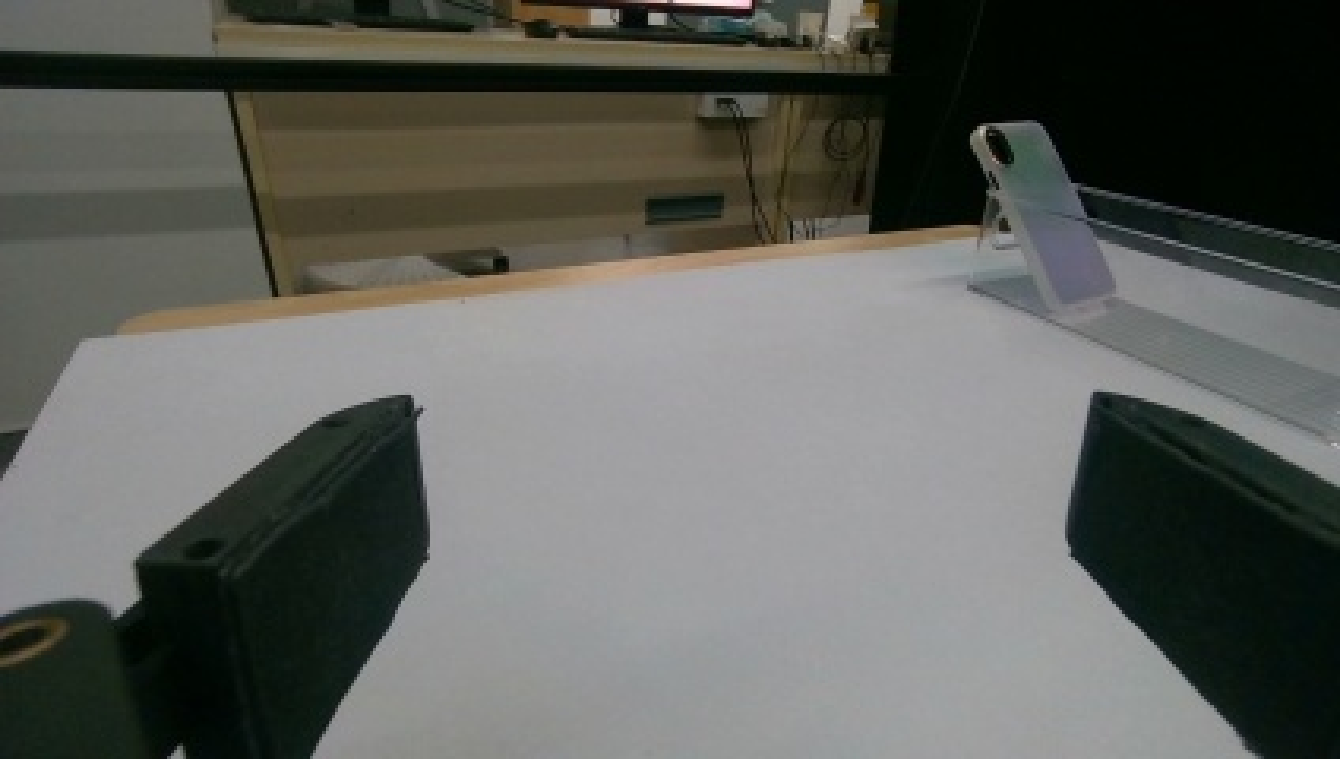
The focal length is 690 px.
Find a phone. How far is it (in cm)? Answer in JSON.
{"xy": [1016, 153], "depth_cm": 49.1}
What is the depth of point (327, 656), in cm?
6.9
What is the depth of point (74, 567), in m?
0.220
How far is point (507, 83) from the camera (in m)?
1.067
